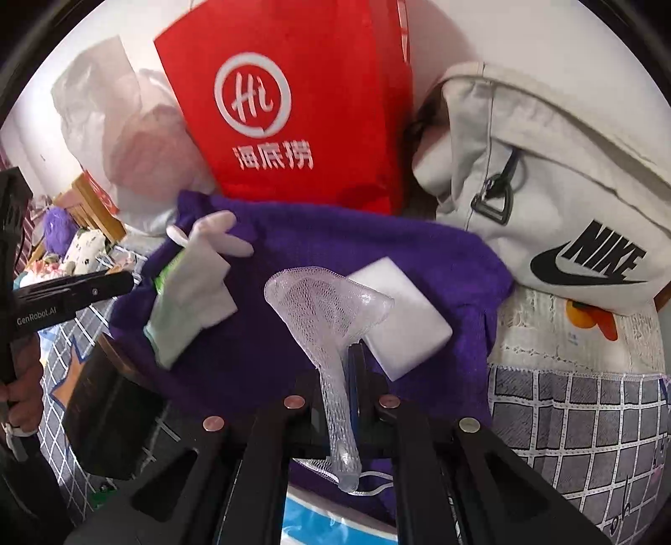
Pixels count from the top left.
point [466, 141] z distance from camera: 16.1 cm
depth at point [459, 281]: 18.3 cm
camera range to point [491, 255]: 17.7 cm
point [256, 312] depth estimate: 22.1 cm
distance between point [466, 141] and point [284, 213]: 18.8 cm
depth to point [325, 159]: 20.5 cm
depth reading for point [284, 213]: 25.8 cm
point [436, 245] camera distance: 20.2 cm
